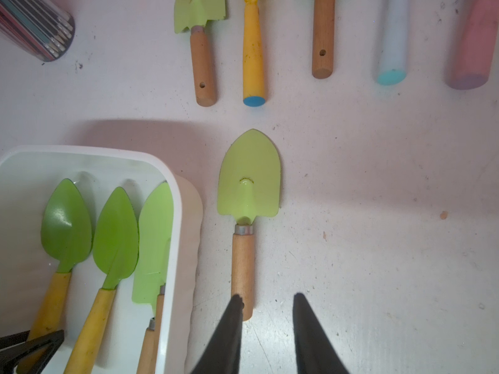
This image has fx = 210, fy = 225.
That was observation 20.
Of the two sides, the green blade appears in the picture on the left.
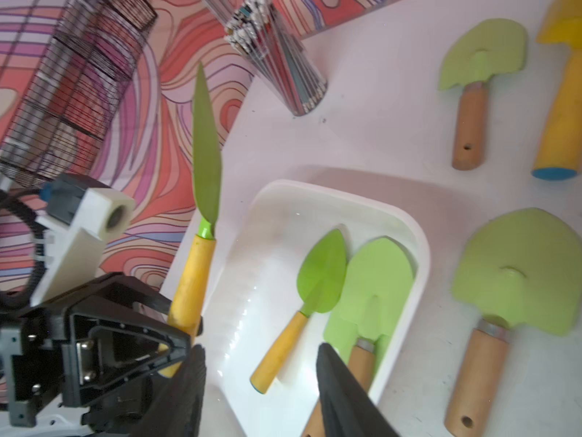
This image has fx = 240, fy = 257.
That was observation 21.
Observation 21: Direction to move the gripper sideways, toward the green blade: right.
